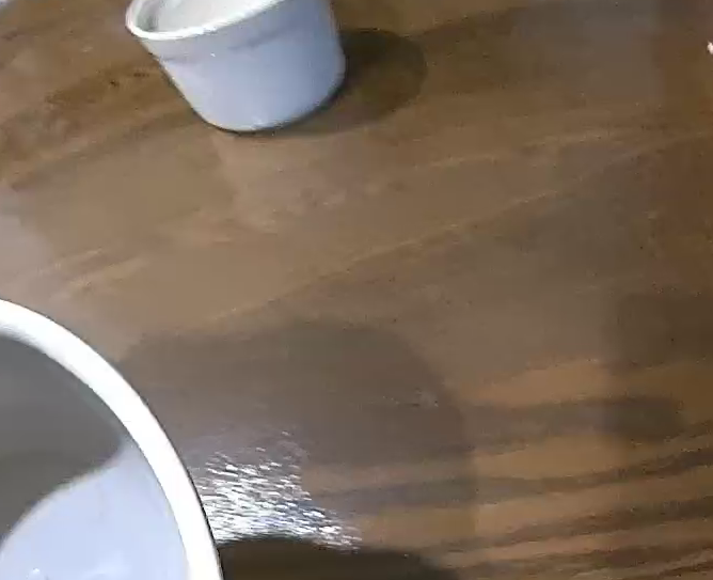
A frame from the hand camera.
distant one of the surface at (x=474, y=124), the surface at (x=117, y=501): the surface at (x=474, y=124)
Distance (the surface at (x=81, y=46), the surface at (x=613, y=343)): 14.6 in
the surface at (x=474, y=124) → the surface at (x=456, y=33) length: 2.7 in
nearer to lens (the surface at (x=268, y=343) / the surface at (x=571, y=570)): the surface at (x=571, y=570)
